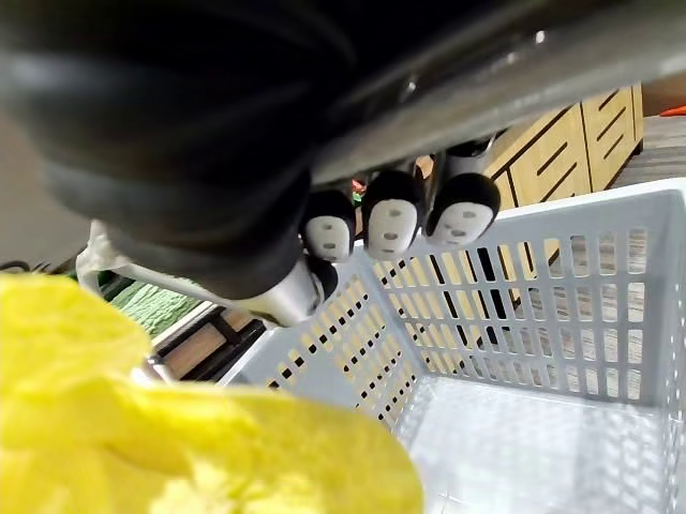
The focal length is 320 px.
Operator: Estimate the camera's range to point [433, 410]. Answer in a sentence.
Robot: Its depth is about 33.8cm.
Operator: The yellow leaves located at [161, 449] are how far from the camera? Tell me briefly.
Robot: Close to 9.3cm.
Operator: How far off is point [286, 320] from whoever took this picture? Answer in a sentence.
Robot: Point [286, 320] sits about 10.3cm away.
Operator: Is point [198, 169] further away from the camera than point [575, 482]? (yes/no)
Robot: No
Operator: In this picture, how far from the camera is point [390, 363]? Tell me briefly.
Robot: Maybe 34.3cm.
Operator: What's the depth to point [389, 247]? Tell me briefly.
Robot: About 10.7cm from the camera.
